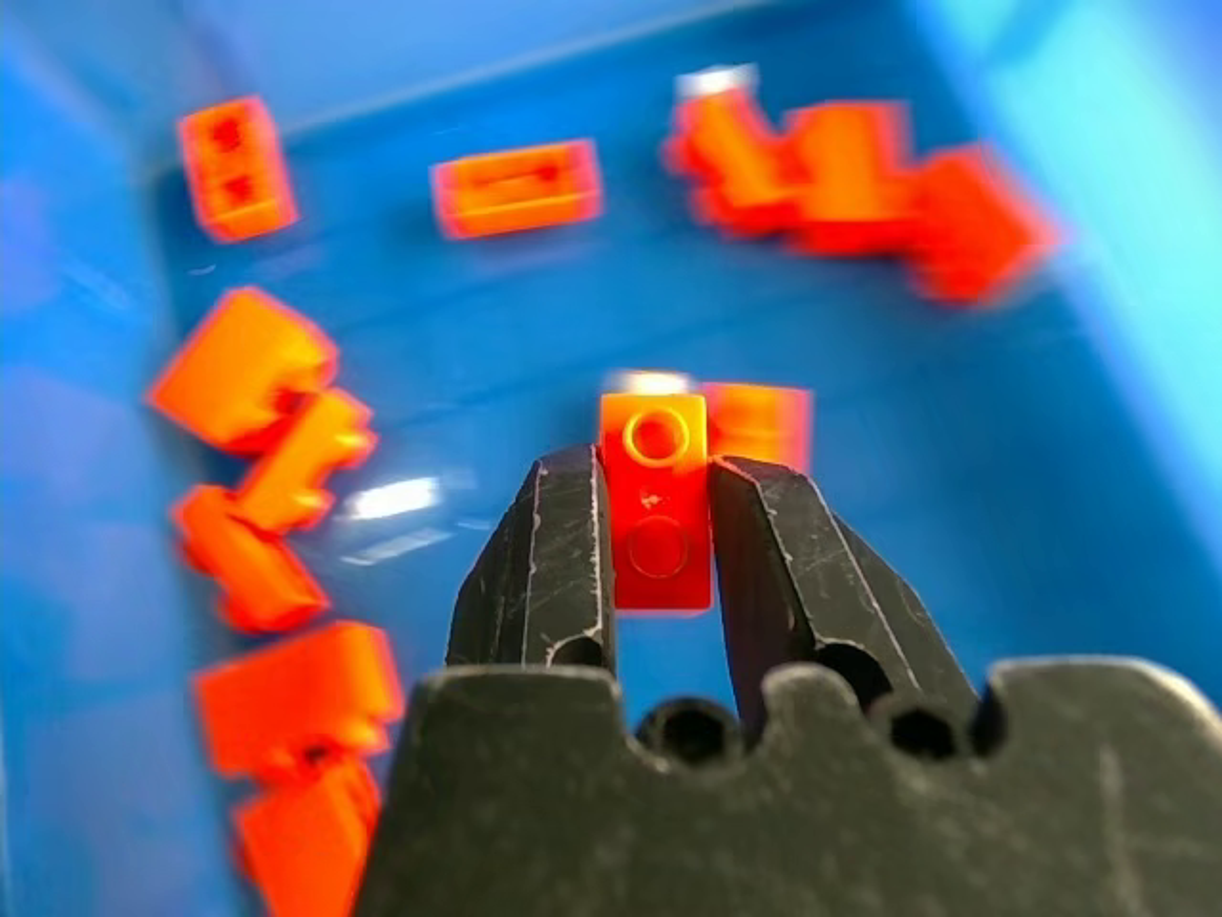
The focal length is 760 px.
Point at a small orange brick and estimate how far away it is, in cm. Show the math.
Location: (653, 501)
Opposite edges: (651, 394), (660, 612)
Apparent size = sqrt((660 - 651)**2 + (612 - 394)**2) = 218 px
Physical size ~ 3.3 cm
Distance = focal length * physical size / apparent size = 760 * 3.3 / 218 = 11.5 cm
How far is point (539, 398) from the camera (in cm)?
18.2
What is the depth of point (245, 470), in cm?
17.8
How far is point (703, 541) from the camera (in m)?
0.11
